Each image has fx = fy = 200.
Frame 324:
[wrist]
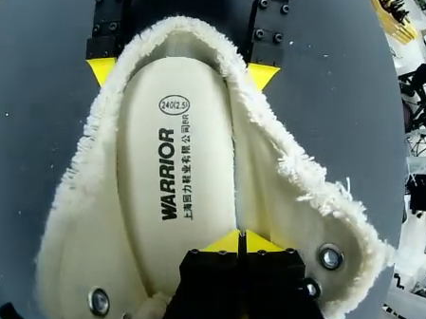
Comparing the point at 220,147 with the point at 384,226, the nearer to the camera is the point at 220,147.
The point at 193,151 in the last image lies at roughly 10.1 cm from the camera.
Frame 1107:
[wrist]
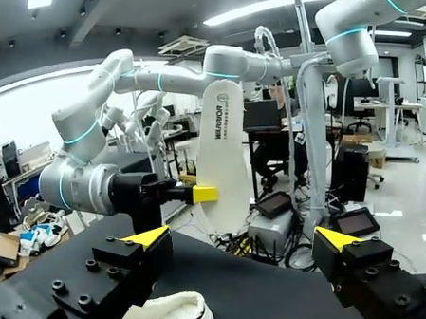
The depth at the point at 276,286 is 29.6 cm.
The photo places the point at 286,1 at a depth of 224.1 cm.
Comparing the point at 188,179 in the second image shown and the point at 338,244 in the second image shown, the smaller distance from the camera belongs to the point at 338,244 in the second image shown.
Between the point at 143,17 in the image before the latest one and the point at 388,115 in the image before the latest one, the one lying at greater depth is the point at 388,115 in the image before the latest one.
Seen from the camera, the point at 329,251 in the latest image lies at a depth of 7.5 cm.
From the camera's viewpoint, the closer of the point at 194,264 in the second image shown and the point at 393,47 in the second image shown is the point at 194,264 in the second image shown.
